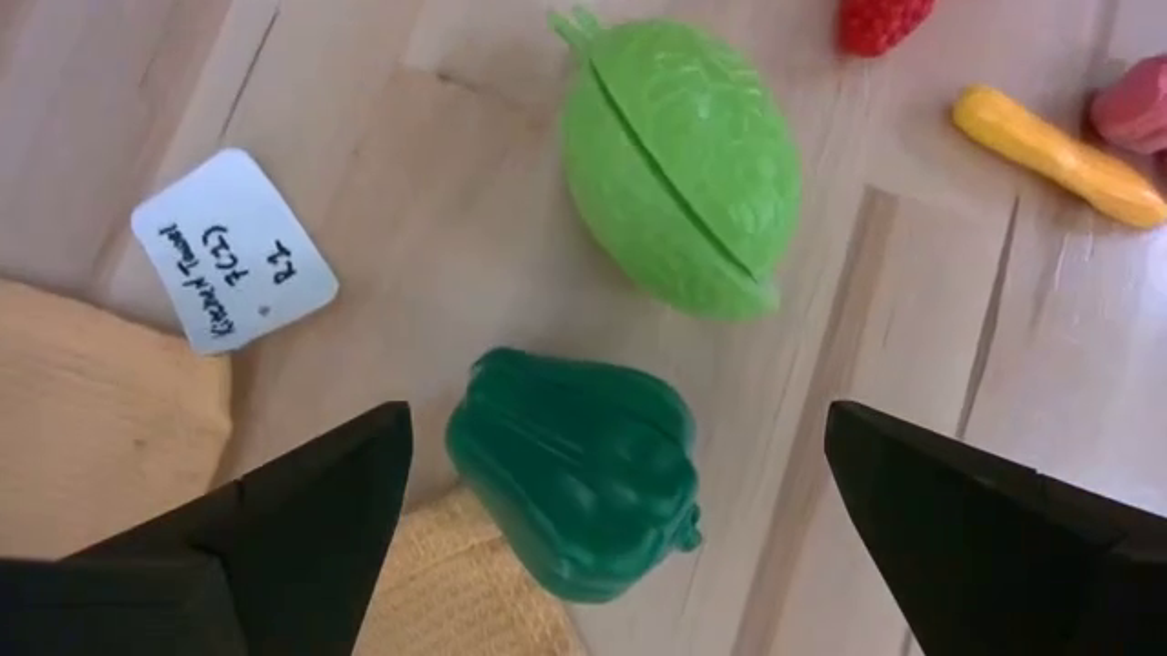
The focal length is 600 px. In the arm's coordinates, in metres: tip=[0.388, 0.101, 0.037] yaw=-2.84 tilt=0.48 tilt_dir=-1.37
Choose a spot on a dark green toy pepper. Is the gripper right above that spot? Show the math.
Dark green toy pepper: pixel (569, 436)
Spot straight below the gripper: (631, 424)
Offset right in the image ≈ -0.012 m
Offset up in the image ≈ -0.002 m
Image right, in the arm's axes = (cos(yaw), sin(yaw)) = (cos(-2.84), sin(-2.84)) = (-0.955, -0.297)
Image up, in the arm's axes = (-sin(yaw), cos(yaw)) = (0.297, -0.955)
Move = offset right × image right + offset up × image up = -0.012 × (-0.955, -0.297) + (-0.002) × (0.297, -0.955) = (0.011, 0.005) m
Target = tip + move = (0.388, 0.101) + (0.011, 0.005) = (0.399, 0.106) m
Length of the move = √(0.011² + 0.005²) = 0.012 m
Lined up (within 0.02 m)? 0.012 < 0.02, so yes
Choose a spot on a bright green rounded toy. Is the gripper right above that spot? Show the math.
Bright green rounded toy: pixel (679, 146)
Spot straight below the gripper: (631, 424)
Offset right in the image ≈ 0.008 m
Offset up in the image ≈ 0.053 m
Image right, in the arm's axes = (cos(yaw), sin(yaw)) = (cos(-2.84), sin(-2.84)) = (-0.955, -0.297)
Image up, in the arm's axes = (-sin(yaw), cos(yaw)) = (0.297, -0.955)
Move = offset right × image right + offset up × image up = 0.008 × (-0.955, -0.297) + 0.053 × (0.297, -0.955) = (0.008, -0.053) m
Target = tip + move = (0.388, 0.101) + (0.008, -0.053) = (0.396, 0.048) m
Length of the move = √(0.008² + (-0.053)²) = 0.054 m
Lined up (within 0.02 m)? 0.054 ≥ 0.02, so no
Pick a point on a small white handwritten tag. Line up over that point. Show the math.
Small white handwritten tag: pixel (245, 272)
Spot straight below the gripper: (631, 424)
Offset right in the image ≈ -0.091 m
Offset up in the image ≈ 0.036 m
Image right, in the arm's axes = (cos(yaw), sin(yaw)) = (cos(-2.84), sin(-2.84)) = (-0.955, -0.297)
Image up, in the arm's axes = (-sin(yaw), cos(yaw)) = (0.297, -0.955)
Move = offset right × image right + offset up × image up = -0.091 × (-0.955, -0.297) + 0.036 × (0.297, -0.955) = (0.098, -0.007) m
Target = tip + move = (0.388, 0.101) + (0.098, -0.007) = (0.486, 0.094) m
Length of the move = √(0.098² + (-0.007)²) = 0.098 m
Already lined up (within 0.02 m)? 0.098 ≥ 0.02, so no
